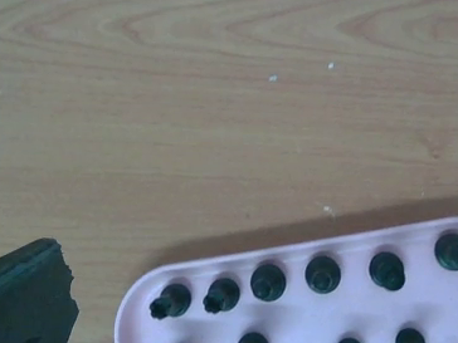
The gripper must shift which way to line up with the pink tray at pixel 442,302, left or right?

Pretty sure it's right.

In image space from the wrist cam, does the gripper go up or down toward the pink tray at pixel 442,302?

Go down to aim at the pink tray at pixel 442,302.

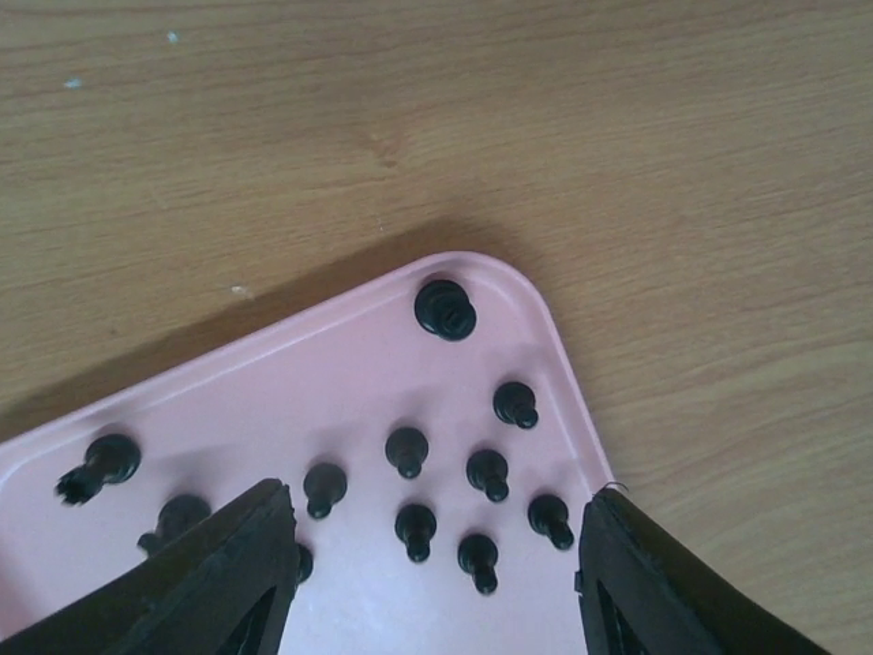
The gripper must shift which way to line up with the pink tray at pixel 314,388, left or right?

Pretty sure it's left.

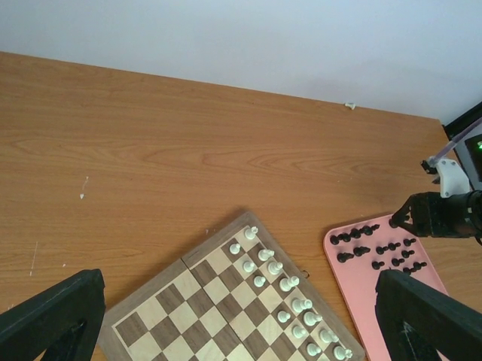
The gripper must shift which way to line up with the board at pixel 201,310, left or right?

Pretty sure it's left.

